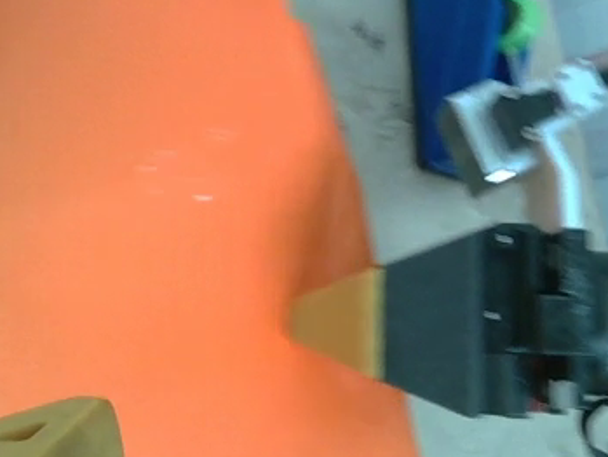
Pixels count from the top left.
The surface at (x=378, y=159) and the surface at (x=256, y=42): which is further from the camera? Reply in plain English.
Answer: I'd go with the surface at (x=378, y=159).
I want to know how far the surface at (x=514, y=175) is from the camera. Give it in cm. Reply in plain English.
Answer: 26.3 centimeters or so.
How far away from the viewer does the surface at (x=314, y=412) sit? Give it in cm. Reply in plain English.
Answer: About 23.9 centimeters.
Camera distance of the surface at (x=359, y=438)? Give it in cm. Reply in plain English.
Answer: Approximately 25.1 centimeters.
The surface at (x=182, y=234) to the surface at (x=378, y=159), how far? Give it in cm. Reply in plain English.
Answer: Straight line: 21.7 centimeters.
